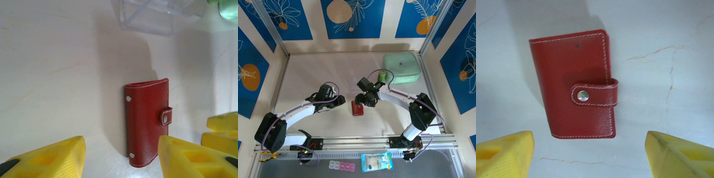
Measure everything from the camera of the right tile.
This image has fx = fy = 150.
Q: Find the gripper-frame vertical offset from the pointing axis to the snapped-shut red card holder at (x=574, y=84). In m, please. Reply in plain English.
A: Around 0.011 m up, I think.
Q: How far forward of the tool tip is the snapped-shut red card holder at (x=574, y=84), along the tool axis, in m? Reply in plain English.
A: Close to 0.052 m.
Q: What's the lateral misalignment of the snapped-shut red card holder at (x=574, y=84) relative to the jaws, in m? Reply in plain English.
A: 0.013 m to the left, approximately.
